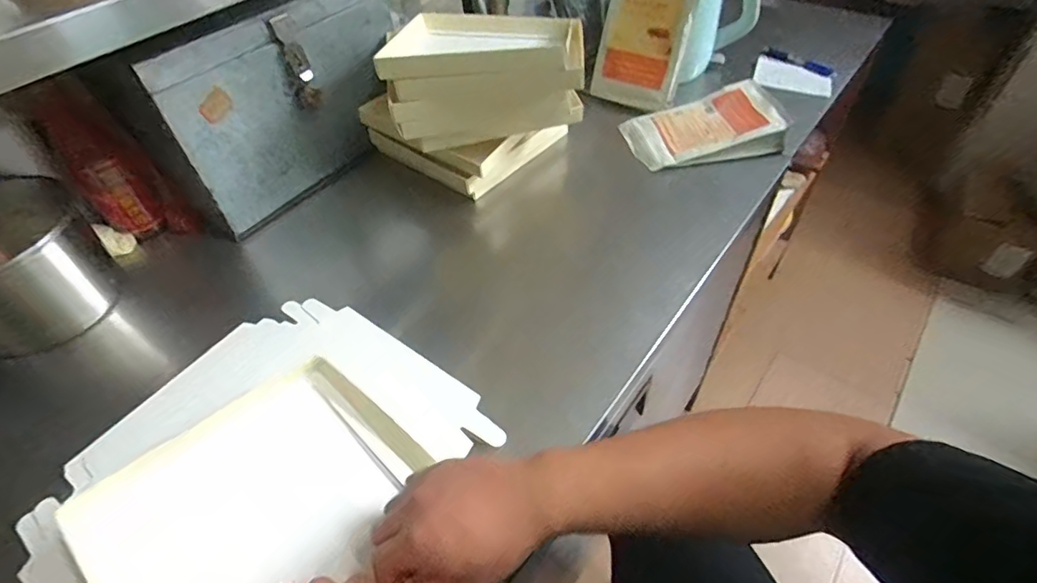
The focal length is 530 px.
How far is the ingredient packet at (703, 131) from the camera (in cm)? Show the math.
Opposite edges: (636, 157), (784, 108)
Physical size: about 24.5 cm
Apparent size = sqrt((784 - 636)^2 + (157 - 108)^2) = 156 px
Depth = focal length * physical size / apparent size = 530 * 24.5 / 156 = 83.2 cm
